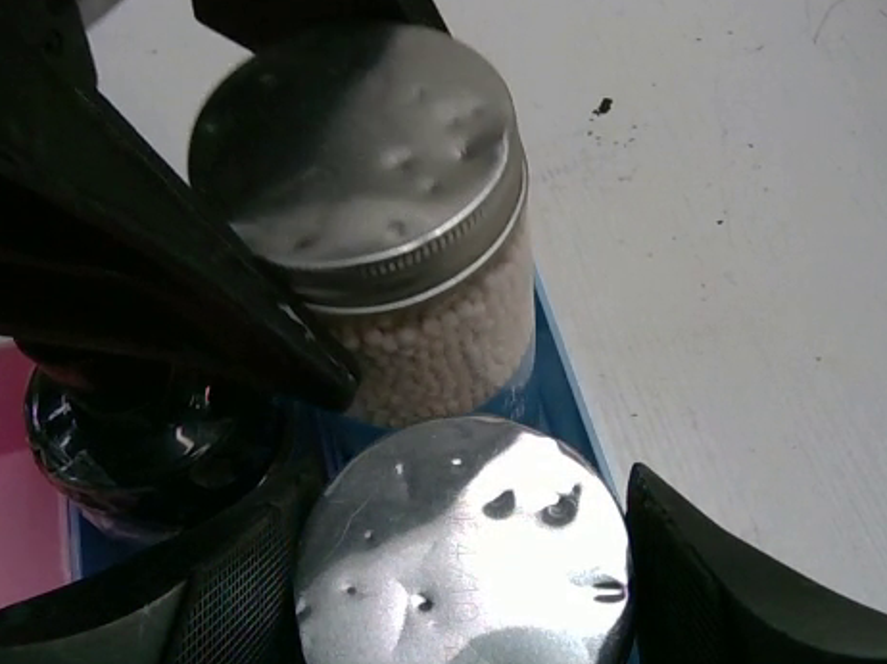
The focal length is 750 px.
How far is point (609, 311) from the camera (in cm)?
32.0
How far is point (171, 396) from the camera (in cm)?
16.9
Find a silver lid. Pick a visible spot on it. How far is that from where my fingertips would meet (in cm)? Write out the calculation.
Where the fingertips would meet: at (473, 480), depth ≈ 14.9 cm
Silver lid: at (463, 607), depth ≈ 11.9 cm
Forward = object depth − fingertip depth = 11.9 − 14.9 = -3.0 cm
Right of the fingertips ≈ 0.0 cm
Down from the fingertips ≈ 1.7 cm
Straight-line distance = √(forward² + right² + down²) = √((-3.0)² + 0.0² + 1.7²) = 3.4 cm
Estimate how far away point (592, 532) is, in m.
0.12
